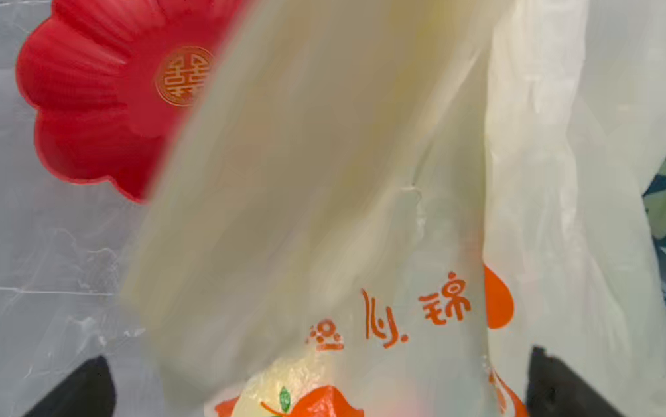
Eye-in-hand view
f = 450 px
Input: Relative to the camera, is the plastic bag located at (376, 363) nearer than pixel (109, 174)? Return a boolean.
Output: True
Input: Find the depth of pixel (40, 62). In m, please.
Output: 0.356 metres.
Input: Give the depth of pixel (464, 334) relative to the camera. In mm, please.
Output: 247 millimetres.
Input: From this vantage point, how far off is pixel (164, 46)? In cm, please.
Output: 40.5 centimetres.
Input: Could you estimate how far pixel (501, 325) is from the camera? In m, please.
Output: 0.212 metres.
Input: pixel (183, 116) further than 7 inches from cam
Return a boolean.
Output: True
